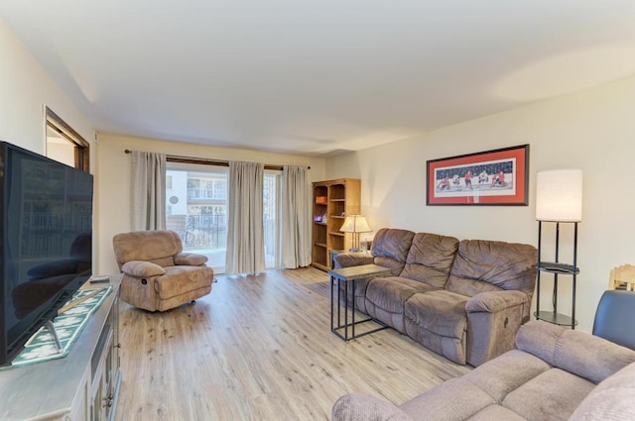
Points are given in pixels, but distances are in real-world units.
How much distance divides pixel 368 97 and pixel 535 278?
7.34 feet

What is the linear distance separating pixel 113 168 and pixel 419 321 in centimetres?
460

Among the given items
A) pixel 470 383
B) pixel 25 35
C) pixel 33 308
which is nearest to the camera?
pixel 33 308

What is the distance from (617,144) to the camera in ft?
7.75

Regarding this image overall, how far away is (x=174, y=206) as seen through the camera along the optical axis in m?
4.80

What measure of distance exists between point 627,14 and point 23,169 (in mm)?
2939

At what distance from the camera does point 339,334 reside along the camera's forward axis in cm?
289

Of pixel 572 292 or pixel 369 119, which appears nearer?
pixel 572 292

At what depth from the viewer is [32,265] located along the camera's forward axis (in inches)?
45.5

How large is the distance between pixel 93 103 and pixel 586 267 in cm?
492

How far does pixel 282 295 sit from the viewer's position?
411 centimetres

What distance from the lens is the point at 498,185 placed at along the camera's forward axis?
10.3 feet

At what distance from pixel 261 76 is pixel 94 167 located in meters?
3.23

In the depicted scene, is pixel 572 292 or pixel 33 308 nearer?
pixel 33 308

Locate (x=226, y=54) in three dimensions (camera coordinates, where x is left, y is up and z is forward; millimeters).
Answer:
(620, 1063, 1947)

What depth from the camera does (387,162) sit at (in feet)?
15.1

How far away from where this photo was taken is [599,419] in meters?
0.66

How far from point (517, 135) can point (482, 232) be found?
1.11 metres

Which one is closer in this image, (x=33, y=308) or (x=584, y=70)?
(x=33, y=308)

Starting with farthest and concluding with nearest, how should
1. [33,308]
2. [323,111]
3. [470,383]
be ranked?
[323,111], [470,383], [33,308]

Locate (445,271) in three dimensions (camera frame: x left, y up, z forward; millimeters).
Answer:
(-1441, -690, 3201)

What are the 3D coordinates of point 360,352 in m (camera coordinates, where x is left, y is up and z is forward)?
(-0.39, -1.28, 2.57)

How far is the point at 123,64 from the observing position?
209 cm
